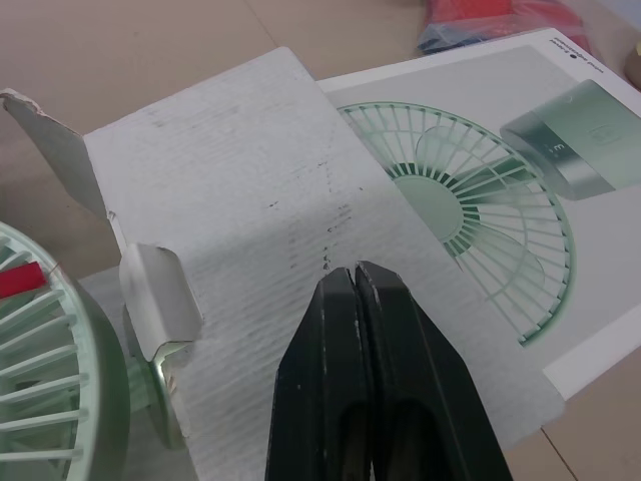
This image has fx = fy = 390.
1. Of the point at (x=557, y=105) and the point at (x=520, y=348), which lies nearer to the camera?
point at (x=520, y=348)
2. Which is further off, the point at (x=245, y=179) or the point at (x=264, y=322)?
point at (x=245, y=179)
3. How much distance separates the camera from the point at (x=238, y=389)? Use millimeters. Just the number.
98
